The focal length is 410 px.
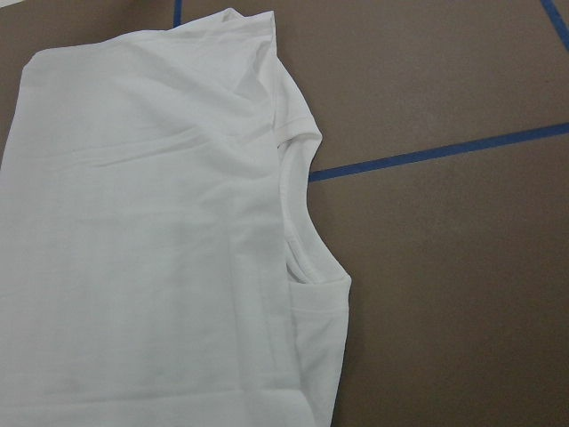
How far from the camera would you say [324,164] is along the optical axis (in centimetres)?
38.2

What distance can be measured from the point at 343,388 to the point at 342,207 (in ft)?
0.476

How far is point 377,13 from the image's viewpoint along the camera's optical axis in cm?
45.0

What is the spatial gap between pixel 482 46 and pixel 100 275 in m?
0.423

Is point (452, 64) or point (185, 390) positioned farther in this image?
point (452, 64)

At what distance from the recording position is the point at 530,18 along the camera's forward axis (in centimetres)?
40.4

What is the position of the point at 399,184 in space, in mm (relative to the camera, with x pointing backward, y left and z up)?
(-356, -99, 24)

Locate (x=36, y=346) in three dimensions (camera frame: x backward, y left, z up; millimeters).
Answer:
(-357, 217, -117)

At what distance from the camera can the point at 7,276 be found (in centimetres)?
39.6

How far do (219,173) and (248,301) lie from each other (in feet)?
0.431

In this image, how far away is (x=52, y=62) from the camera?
0.527m

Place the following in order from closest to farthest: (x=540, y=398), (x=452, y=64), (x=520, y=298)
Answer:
(x=540, y=398) < (x=520, y=298) < (x=452, y=64)

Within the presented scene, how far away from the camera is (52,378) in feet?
1.119

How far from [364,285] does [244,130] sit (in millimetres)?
196

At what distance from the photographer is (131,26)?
538mm

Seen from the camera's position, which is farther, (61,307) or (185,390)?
(61,307)

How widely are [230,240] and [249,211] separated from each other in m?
0.031

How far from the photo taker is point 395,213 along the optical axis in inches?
13.59

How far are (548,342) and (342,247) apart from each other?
15.9cm

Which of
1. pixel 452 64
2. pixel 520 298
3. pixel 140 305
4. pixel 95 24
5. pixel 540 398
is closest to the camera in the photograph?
pixel 540 398

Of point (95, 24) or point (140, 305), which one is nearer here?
point (140, 305)

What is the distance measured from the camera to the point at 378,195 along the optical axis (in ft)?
1.168

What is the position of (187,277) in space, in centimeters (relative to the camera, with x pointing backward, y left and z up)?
(-35.6, 8.5, -5.7)
